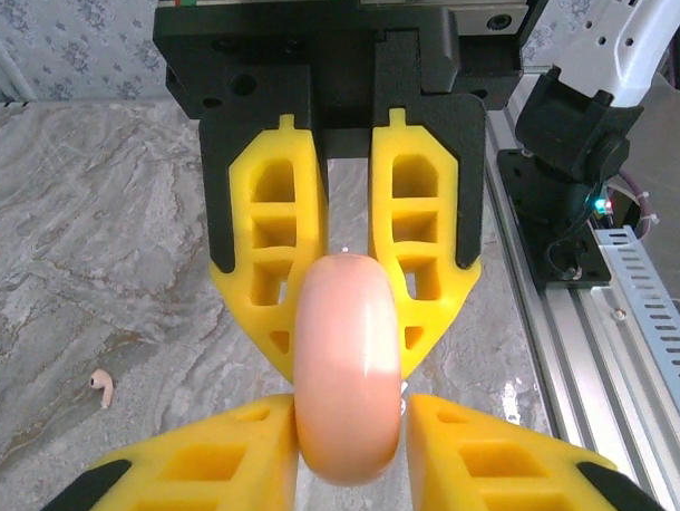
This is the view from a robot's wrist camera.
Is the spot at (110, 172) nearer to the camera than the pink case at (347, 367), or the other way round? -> The pink case at (347, 367) is closer to the camera.
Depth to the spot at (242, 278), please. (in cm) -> Close to 10.1 cm.
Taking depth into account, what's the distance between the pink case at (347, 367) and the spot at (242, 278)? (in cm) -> They're about 4.1 cm apart.
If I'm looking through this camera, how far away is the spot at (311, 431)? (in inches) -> That's 2.8 in.
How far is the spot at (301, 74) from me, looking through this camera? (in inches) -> The depth is 4.0 in.
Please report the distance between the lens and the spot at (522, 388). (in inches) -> About 13.6 in from the camera.
